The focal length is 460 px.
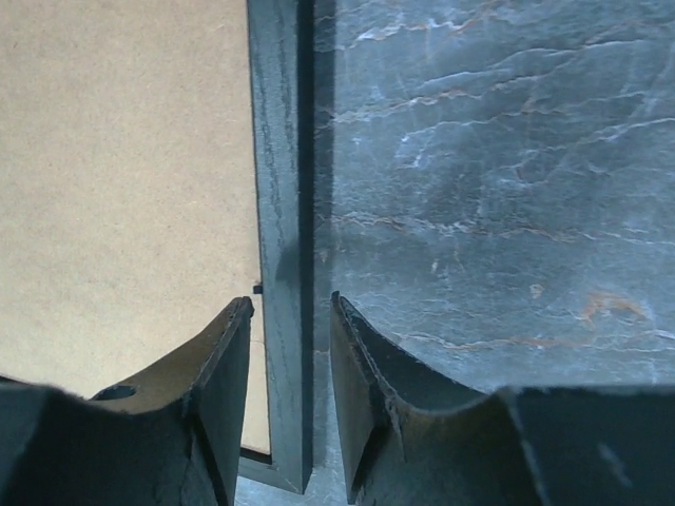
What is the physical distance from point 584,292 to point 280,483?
15.9 centimetres

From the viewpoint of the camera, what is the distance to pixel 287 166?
149mm

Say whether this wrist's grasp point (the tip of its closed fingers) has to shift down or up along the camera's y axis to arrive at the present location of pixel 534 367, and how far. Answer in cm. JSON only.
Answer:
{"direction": "down", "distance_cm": 2.3}

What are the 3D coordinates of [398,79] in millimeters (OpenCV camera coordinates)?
(18, -52, 139)

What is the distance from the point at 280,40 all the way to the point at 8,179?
0.136 meters

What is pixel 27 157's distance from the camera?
6.83 inches

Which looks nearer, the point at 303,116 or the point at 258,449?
the point at 303,116

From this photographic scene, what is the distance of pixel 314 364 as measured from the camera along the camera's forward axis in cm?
19.2

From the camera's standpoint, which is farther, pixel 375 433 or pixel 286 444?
pixel 286 444

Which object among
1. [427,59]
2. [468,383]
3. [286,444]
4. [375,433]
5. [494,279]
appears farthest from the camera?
[286,444]

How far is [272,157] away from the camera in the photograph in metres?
0.149

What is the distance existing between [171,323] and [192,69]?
0.108 metres

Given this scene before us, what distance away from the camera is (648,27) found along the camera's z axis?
0.121 metres

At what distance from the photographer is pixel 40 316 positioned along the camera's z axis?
21.5 cm

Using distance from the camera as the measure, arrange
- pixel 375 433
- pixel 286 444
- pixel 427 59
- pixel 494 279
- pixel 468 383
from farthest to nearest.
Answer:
pixel 286 444 > pixel 468 383 > pixel 494 279 > pixel 427 59 > pixel 375 433

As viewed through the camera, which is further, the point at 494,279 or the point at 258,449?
the point at 258,449

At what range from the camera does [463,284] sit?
162 millimetres

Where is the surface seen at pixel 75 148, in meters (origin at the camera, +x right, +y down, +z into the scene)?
(-0.101, -0.040, 0.166)

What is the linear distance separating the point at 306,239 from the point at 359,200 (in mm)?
23

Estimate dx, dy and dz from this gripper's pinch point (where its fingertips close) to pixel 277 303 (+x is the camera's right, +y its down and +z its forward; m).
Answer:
(-0.007, 0.002, 0.023)

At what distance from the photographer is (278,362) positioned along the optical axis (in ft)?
0.601

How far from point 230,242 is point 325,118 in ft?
0.189

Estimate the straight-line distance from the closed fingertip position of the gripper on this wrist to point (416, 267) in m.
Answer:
0.047

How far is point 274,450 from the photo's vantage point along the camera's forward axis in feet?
0.674

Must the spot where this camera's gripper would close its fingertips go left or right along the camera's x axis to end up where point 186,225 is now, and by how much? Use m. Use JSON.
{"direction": "left", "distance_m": 0.042}

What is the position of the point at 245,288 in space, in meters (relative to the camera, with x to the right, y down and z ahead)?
(-0.037, 0.014, 0.177)

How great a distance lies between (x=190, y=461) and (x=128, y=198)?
0.440 ft
